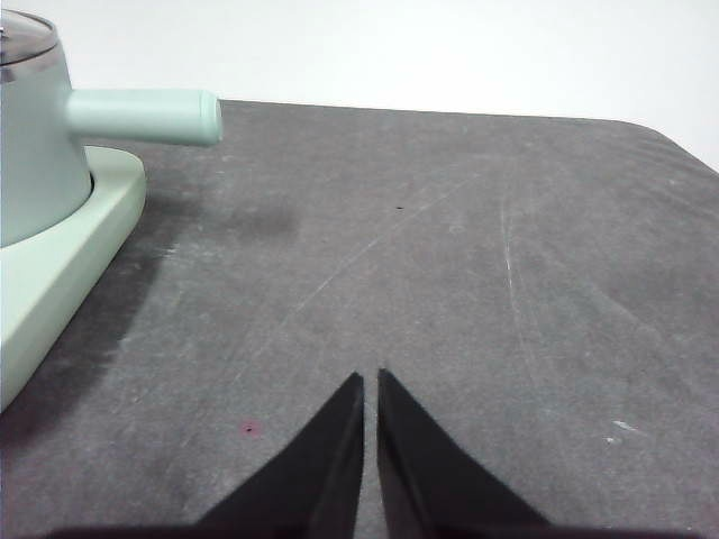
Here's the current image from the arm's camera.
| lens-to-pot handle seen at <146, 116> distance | 279 millimetres. |
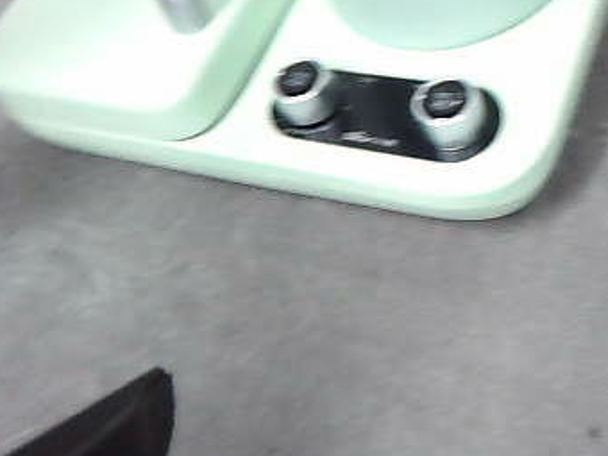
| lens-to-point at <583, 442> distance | 348 millimetres. |
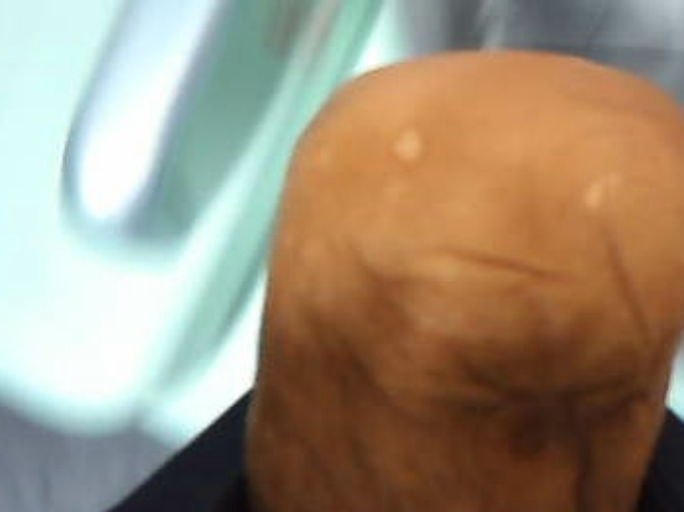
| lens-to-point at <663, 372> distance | 83 millimetres. |
